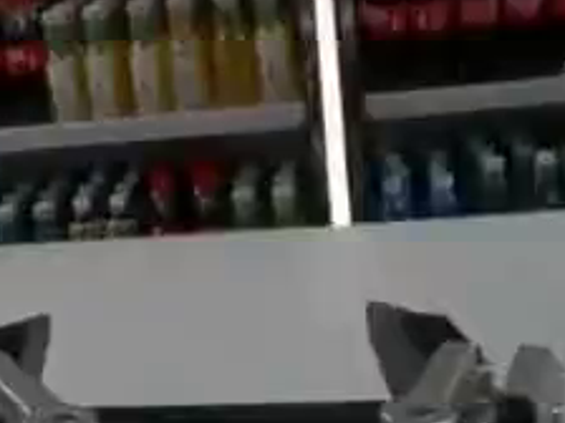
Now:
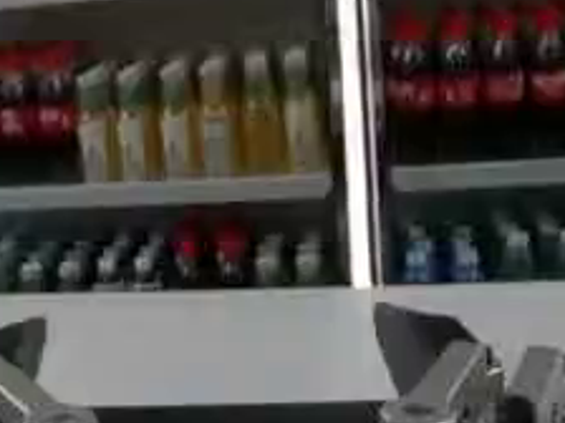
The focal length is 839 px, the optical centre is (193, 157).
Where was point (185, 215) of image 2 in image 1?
[159, 150]
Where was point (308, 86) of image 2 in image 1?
[279, 15]
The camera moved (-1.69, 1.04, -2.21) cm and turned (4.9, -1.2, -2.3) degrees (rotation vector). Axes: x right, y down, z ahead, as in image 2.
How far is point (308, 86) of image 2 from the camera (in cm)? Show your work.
Match in image 1: (279, 15)
Lens distortion: small
Without the rotation = (279, 15) rotated by (-4.9, 1.2, 2.3) degrees = (300, 92)
Parallax in x = 300 - 308 = -8 px, too small to triangulate
Depth by eye ≈ 139.1 cm
